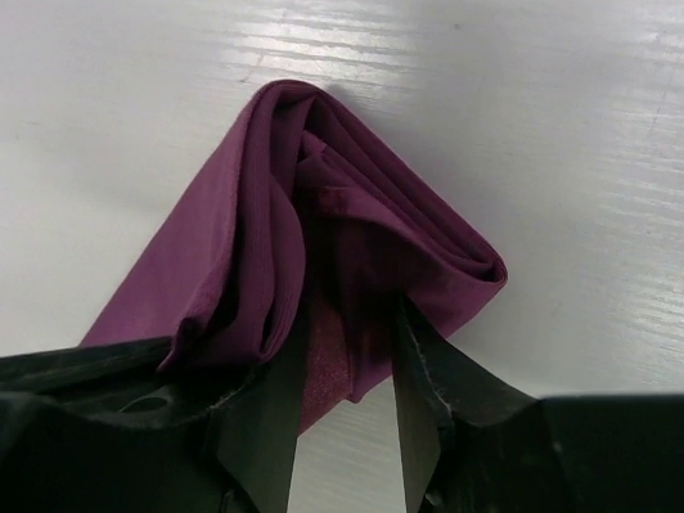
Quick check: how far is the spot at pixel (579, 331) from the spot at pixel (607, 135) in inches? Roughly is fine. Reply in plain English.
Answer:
A straight line from the spot at pixel (579, 331) to the spot at pixel (607, 135) would be 2 inches long.
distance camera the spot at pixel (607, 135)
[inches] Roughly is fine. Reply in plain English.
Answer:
The camera sees the spot at pixel (607, 135) at a depth of 5 inches.
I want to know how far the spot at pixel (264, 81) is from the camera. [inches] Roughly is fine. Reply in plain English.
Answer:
The spot at pixel (264, 81) lies at roughly 6 inches from the camera.
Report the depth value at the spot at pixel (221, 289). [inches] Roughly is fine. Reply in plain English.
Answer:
The camera sees the spot at pixel (221, 289) at a depth of 4 inches.
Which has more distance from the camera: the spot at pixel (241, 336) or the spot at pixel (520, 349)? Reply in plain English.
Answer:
Comparing the spot at pixel (520, 349) with the spot at pixel (241, 336), the object at greater depth is the spot at pixel (520, 349).
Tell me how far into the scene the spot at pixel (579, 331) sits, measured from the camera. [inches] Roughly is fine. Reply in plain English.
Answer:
The distance between the lens and the spot at pixel (579, 331) is 6 inches.
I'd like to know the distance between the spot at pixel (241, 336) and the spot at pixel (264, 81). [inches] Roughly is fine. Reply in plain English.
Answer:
The spot at pixel (241, 336) and the spot at pixel (264, 81) are 4 inches apart.
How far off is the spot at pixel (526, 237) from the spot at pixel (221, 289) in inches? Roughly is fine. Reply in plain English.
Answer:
The vector from the spot at pixel (221, 289) to the spot at pixel (526, 237) has a length of 3 inches.
